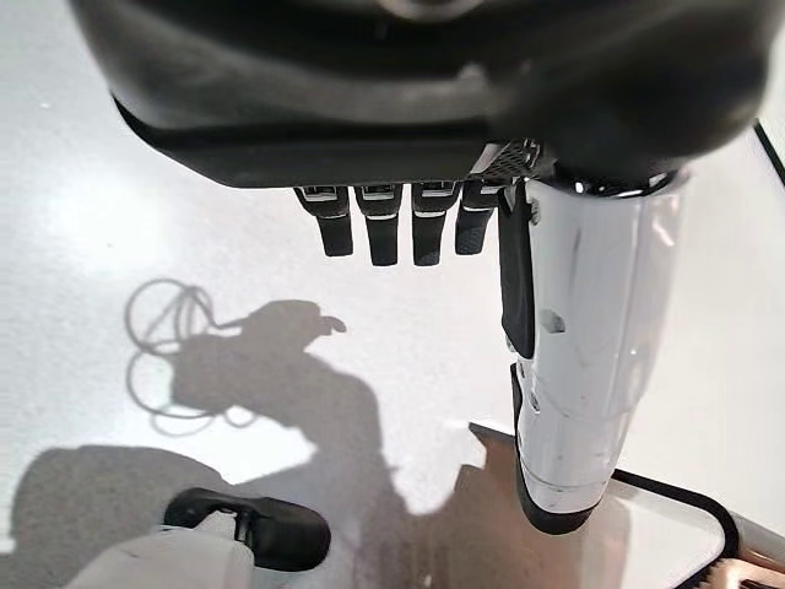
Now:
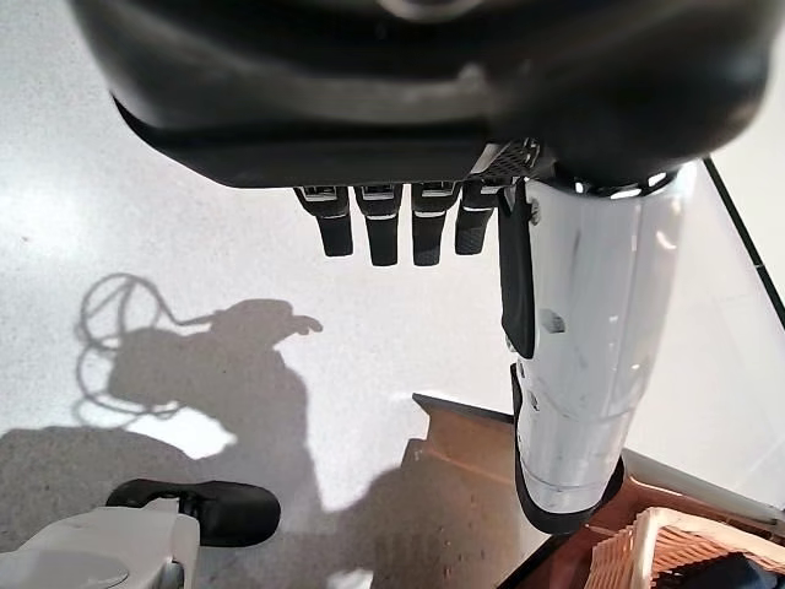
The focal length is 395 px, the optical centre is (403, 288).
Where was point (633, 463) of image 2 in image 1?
[747, 531]
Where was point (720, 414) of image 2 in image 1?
out of view
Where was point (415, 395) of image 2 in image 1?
[472, 425]
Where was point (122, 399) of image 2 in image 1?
[186, 406]
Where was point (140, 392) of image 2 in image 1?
[203, 400]
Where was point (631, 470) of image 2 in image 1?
[745, 540]
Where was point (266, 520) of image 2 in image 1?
[317, 545]
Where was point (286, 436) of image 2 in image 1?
[339, 457]
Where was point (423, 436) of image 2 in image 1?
[476, 464]
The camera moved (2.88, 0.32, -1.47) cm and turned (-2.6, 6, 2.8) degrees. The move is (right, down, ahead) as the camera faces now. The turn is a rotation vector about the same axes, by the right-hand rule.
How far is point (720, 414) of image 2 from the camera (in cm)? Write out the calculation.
Same point in image 1: out of view, so can't triangulate
Depth by eye ≈ 101.3 cm
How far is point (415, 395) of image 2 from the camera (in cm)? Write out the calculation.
Same point in image 1: (472, 425)
Lens distortion: small
Without the rotation = (472, 425) rotated by (2.6, -6, -2.8) degrees = (435, 401)
Shift in x = 435 − 415 = 20 px
Pixels from centre = 435 − 403 = 32 px
Depth = (focal length × move right − pixels from centre × move ahead) / shift = (395 × 2.88 − 32 × (-1.47)) / 20 = (1137.6 − (-47.04)) / 20 = 1184.64 / 20 = 59.2 cm
